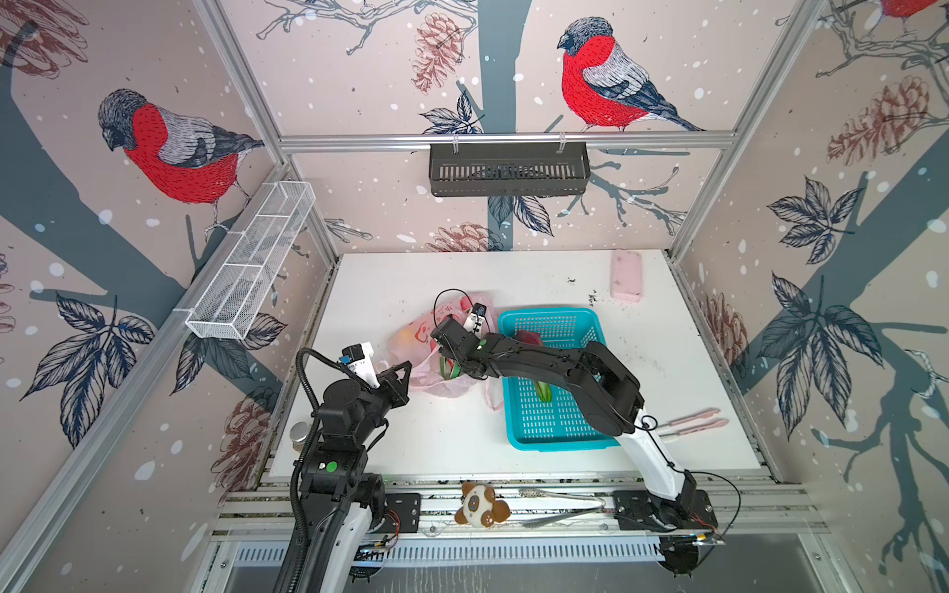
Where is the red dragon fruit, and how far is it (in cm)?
(522, 336), 93.2 cm
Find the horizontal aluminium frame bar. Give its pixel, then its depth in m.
(285, 142), 0.963 m
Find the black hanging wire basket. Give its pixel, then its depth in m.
(487, 169), 1.099 m
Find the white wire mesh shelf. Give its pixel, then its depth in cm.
(236, 288), 74.5 cm
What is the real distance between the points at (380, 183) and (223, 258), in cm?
49.0
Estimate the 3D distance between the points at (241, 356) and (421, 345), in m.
0.41
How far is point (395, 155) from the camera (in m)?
1.02
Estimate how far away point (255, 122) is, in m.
0.90
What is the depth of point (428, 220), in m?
1.20
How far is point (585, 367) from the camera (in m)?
0.59
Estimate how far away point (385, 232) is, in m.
1.24
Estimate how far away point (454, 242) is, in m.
1.27
